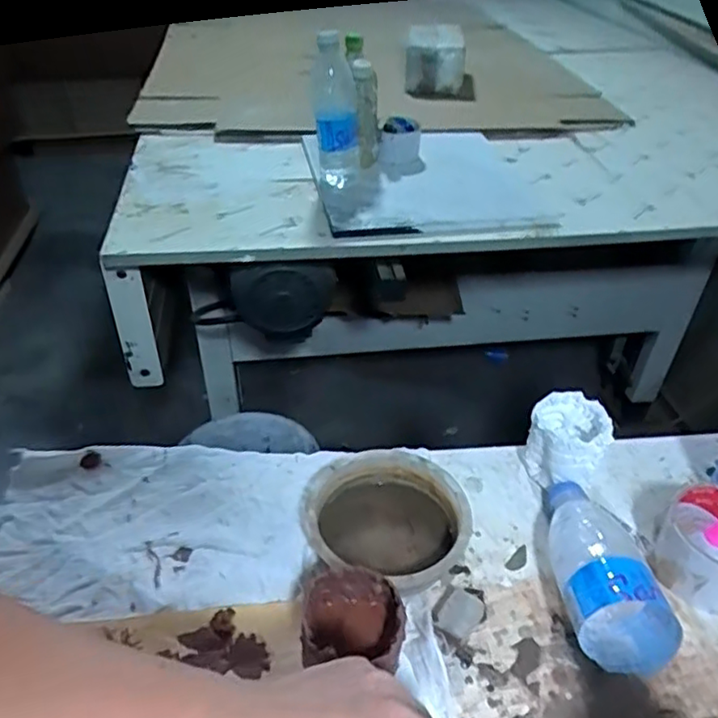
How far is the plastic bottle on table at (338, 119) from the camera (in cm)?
89.8
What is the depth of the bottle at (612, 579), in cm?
47.0
